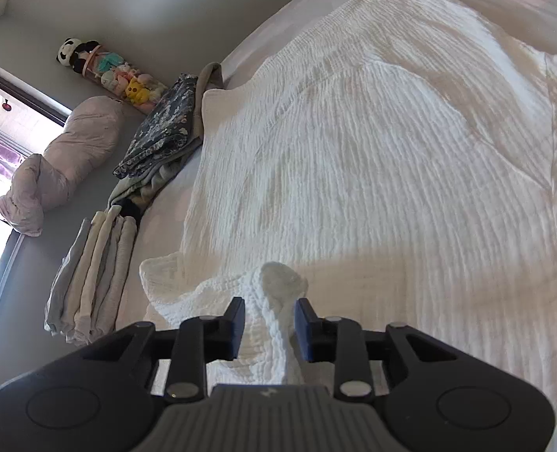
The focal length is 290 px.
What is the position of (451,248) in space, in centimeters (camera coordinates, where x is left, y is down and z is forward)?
(-10.0, 1.2, 15.0)

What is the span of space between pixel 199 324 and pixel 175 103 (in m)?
0.667

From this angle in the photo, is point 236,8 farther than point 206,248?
Yes

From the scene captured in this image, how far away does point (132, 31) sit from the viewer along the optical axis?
5.050 ft

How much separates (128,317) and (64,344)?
43.44 inches

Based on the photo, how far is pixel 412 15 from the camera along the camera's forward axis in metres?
0.277

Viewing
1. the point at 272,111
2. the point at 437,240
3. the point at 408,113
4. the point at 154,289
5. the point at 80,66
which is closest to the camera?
the point at 437,240

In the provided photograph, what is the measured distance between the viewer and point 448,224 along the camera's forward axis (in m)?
0.157

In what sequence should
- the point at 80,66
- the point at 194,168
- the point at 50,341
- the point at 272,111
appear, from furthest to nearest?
the point at 80,66 > the point at 50,341 > the point at 194,168 > the point at 272,111

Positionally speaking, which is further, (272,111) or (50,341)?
(50,341)

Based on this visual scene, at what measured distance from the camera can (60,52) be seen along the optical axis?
1.420 meters

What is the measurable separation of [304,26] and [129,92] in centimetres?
172.2

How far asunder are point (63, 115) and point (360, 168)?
2175 mm

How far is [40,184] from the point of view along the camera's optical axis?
1.109 metres

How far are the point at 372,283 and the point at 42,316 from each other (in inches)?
62.58

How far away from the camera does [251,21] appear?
60.22 inches

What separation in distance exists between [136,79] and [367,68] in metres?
2.013

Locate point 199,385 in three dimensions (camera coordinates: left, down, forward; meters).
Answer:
(0.018, 0.036, 0.058)

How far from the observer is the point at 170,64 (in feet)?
5.910

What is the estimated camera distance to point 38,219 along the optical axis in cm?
105.2

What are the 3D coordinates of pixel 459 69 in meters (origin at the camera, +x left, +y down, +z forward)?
(-0.159, -0.138, 0.196)

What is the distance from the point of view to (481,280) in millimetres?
128
